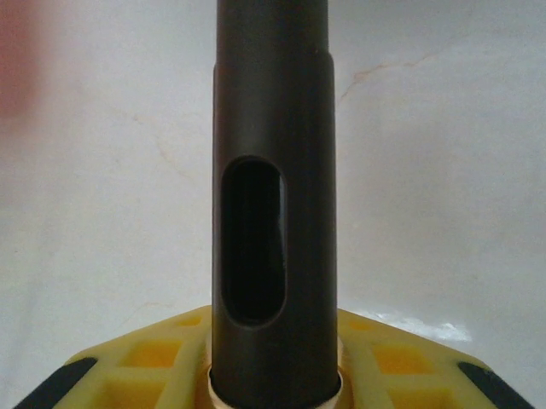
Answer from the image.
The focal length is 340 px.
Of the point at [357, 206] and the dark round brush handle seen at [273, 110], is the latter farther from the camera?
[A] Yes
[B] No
[B] No
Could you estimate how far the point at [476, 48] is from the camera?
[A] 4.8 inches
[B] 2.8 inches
[A] 4.8 inches
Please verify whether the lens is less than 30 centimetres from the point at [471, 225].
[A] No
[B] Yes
[B] Yes
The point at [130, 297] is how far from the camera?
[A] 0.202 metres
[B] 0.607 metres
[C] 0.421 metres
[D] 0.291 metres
[A] 0.202 metres
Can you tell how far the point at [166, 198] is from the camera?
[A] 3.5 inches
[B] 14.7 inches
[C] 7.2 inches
[C] 7.2 inches
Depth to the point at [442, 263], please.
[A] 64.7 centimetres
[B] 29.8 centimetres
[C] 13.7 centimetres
[C] 13.7 centimetres
